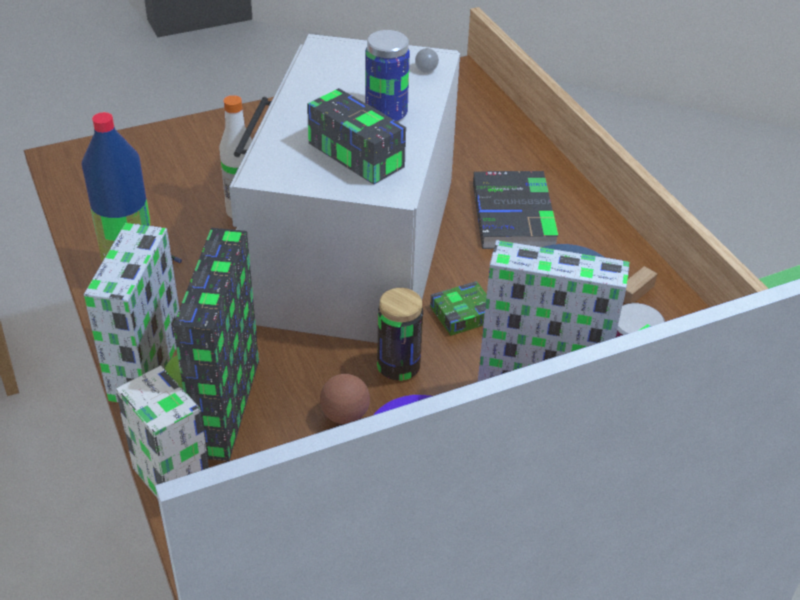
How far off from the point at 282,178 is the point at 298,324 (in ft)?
0.86

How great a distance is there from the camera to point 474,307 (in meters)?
1.75

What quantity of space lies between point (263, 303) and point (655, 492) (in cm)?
67.8

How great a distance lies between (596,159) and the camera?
2.02 metres

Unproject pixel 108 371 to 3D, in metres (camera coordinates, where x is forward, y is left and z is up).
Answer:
(1.580, 0.423, -0.104)

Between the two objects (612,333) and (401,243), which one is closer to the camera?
(612,333)

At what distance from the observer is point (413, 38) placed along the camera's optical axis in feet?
13.79

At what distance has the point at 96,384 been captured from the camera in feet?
9.56

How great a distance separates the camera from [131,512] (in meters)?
2.61

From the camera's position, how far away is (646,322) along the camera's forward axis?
1.73 m

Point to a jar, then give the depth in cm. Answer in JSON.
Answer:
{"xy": [387, 73], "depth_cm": 163.5}

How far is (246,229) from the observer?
5.318ft

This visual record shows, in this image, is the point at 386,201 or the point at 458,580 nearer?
the point at 458,580

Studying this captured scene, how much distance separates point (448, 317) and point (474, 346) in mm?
62

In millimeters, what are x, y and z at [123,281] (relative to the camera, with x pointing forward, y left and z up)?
(1501, 381, 25)

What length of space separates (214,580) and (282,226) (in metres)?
0.63

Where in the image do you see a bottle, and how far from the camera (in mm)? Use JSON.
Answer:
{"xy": [113, 183], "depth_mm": 1657}

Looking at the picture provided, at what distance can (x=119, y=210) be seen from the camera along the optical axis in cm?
169.2

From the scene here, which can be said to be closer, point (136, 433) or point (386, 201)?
point (136, 433)
